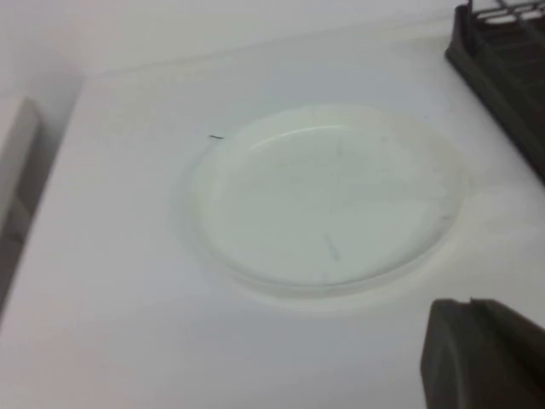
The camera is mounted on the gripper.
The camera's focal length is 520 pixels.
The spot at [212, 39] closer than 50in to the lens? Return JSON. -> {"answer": true}
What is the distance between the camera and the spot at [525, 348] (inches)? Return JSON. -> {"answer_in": 3.5}
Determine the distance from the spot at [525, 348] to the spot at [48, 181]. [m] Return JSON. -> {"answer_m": 0.423}
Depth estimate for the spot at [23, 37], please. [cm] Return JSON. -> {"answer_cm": 53.1}
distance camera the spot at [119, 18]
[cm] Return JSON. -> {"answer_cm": 52.4}
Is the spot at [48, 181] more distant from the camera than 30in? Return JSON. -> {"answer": false}
